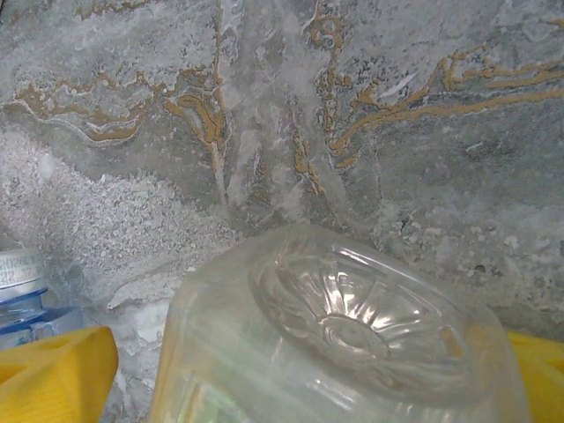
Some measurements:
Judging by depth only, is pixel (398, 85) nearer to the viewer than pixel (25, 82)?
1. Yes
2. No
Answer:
1
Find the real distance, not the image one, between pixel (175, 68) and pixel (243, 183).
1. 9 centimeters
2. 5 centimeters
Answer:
2
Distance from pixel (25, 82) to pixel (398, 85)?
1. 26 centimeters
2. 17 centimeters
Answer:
2
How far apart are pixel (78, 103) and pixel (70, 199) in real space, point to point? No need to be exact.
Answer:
4 centimeters
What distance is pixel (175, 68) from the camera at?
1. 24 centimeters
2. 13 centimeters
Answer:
2
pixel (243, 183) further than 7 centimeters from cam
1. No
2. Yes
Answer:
2
